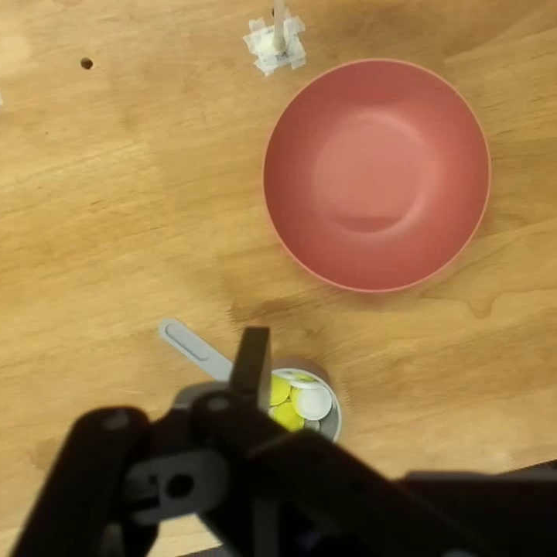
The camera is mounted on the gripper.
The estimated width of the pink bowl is 168mm.
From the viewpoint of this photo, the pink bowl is 471mm away.
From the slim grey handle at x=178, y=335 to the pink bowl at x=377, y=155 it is 218mm.
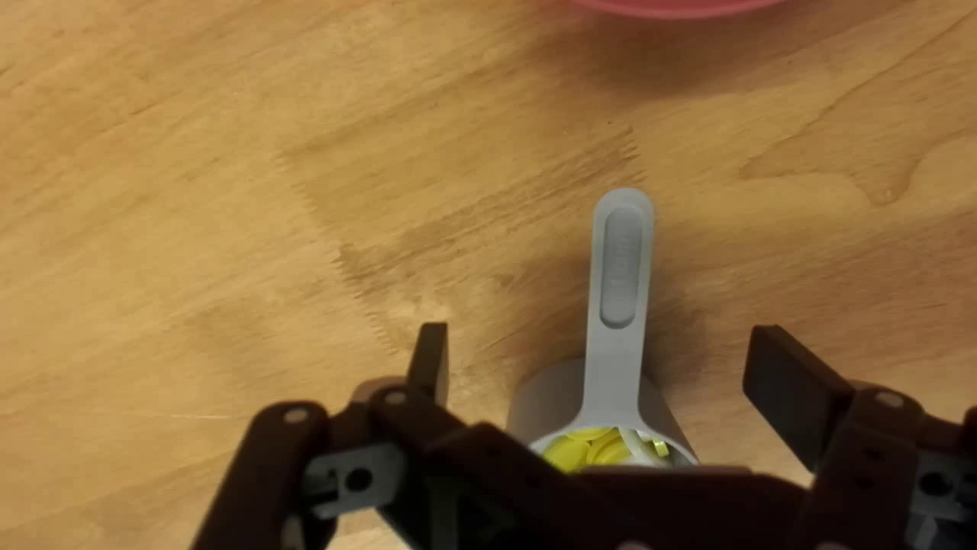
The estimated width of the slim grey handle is 18mm.
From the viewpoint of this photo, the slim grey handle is 171mm away.
